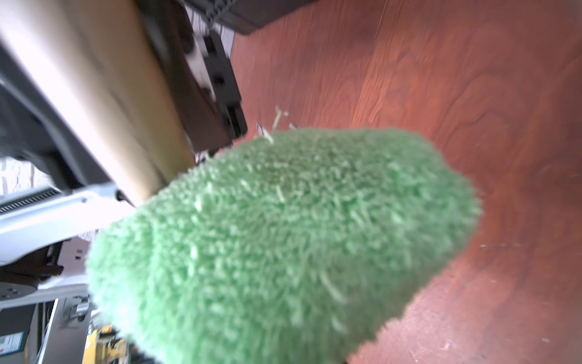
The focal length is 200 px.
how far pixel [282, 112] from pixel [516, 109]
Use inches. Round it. 11
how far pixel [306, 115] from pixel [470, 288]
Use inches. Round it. 10
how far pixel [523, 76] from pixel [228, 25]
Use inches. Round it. 21
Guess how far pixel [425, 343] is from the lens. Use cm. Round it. 17
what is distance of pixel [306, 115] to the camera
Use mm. 321
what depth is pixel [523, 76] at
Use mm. 143
